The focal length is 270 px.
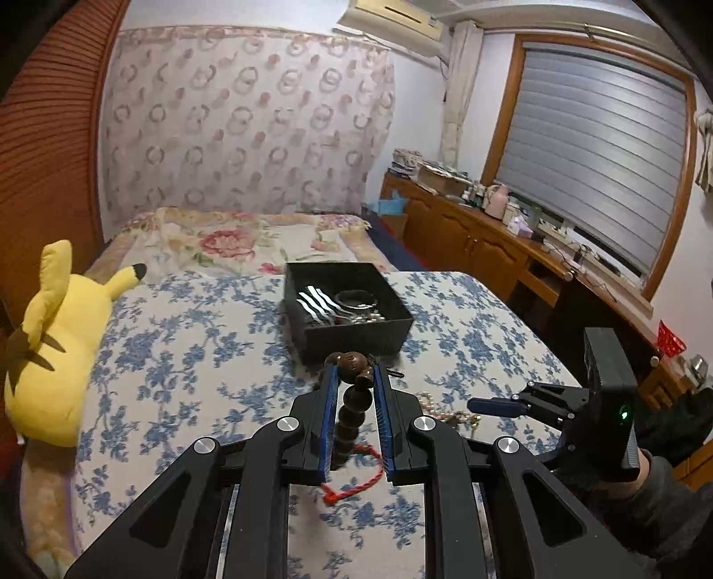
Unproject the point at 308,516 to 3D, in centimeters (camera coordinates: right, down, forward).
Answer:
(-3.8, 16.6, 16.4)

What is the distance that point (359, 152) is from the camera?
2.01 m

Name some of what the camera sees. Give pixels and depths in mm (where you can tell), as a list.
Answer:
- yellow plush toy (54, 352)
- brown wooden bead bracelet (352, 403)
- black box (357, 332): 285 mm

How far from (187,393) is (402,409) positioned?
23.5 cm

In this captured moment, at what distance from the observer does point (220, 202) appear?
5.965 ft

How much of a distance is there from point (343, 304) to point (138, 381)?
10.67 inches

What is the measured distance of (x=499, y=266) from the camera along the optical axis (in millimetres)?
1392

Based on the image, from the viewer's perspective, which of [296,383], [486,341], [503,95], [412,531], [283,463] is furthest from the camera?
[503,95]

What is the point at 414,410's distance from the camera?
85 mm

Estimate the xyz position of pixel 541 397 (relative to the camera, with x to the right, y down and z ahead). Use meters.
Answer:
(0.184, 0.094, 0.216)

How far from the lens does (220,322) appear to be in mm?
313

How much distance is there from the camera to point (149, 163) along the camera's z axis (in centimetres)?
136.2

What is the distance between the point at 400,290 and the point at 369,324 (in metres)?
0.19

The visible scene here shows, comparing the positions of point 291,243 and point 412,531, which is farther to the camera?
point 291,243

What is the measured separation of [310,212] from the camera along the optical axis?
2.20 m

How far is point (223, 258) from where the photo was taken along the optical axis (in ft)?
3.14

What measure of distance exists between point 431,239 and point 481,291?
1.40m

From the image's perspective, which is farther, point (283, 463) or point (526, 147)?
point (526, 147)
